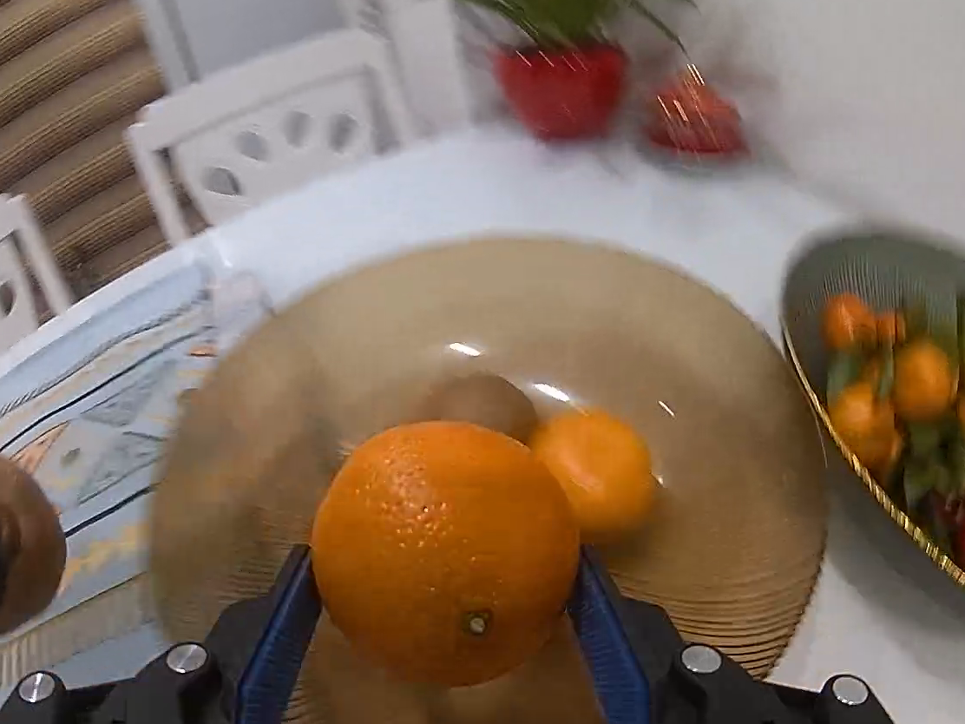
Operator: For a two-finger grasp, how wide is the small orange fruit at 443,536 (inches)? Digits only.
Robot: 2.2
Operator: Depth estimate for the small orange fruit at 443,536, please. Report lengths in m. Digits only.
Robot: 0.098
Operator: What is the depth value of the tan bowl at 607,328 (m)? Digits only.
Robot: 0.267
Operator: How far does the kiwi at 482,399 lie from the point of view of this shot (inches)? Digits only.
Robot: 9.2
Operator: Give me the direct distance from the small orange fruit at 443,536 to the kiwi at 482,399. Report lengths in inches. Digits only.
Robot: 5.5
